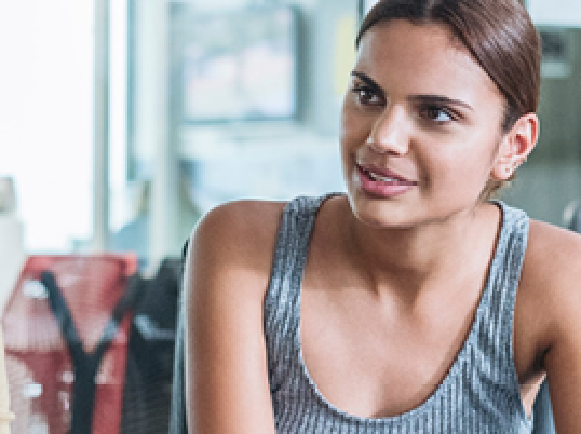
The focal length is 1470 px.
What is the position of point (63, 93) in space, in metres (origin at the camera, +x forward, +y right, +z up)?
(3.34, -0.51, 0.28)

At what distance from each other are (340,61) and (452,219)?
2131 millimetres

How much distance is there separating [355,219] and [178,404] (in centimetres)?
33

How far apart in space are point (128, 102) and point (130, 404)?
2.51 feet

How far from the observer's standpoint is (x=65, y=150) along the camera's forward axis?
3.38 metres

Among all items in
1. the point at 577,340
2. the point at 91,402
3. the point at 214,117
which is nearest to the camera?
the point at 577,340

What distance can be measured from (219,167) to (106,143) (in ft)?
1.50

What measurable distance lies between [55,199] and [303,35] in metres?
0.87

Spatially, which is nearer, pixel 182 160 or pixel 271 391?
pixel 271 391

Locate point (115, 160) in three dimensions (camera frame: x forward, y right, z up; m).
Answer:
(3.53, -0.42, 0.13)

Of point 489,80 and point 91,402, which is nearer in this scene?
point 489,80

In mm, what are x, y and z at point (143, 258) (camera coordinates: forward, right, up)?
(3573, -357, -100)

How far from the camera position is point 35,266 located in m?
3.30

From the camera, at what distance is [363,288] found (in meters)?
1.81

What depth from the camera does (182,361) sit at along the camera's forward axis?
1.78 m

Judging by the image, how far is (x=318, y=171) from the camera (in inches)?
155

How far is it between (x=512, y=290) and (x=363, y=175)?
0.23m

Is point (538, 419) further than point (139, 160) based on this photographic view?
No

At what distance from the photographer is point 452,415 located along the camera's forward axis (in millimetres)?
1715

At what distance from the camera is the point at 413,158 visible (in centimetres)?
171

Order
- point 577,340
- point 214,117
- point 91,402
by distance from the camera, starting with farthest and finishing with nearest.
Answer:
point 214,117, point 91,402, point 577,340

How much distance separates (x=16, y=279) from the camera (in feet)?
10.8

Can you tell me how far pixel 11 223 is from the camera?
3.31 meters
